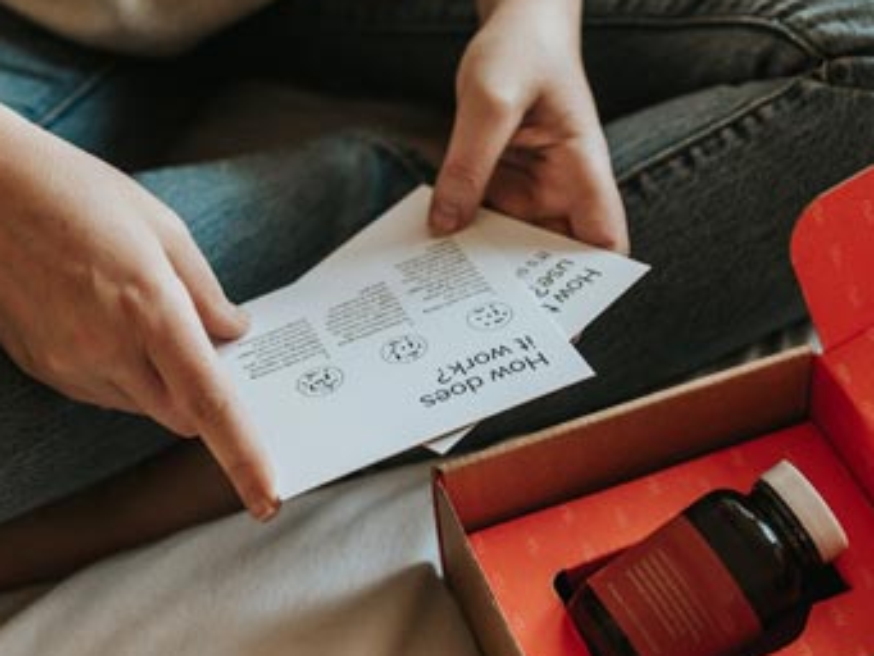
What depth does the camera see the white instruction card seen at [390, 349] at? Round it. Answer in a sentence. The camera is 0.87 meters from the white instruction card seen at [390, 349].
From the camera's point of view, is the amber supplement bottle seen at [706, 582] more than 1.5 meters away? Nope
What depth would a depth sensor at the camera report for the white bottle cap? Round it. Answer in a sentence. The camera is 0.81 meters from the white bottle cap.
